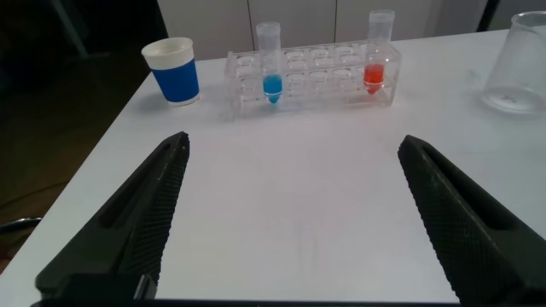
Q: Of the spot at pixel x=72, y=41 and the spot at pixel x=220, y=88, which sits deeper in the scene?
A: the spot at pixel x=72, y=41
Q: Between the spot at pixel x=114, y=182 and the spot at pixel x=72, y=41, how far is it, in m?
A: ~3.342 m
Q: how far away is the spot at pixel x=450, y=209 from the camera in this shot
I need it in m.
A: ~0.082 m
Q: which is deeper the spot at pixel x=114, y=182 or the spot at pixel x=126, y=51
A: the spot at pixel x=126, y=51
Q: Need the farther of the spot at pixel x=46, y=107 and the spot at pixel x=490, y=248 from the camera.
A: the spot at pixel x=46, y=107
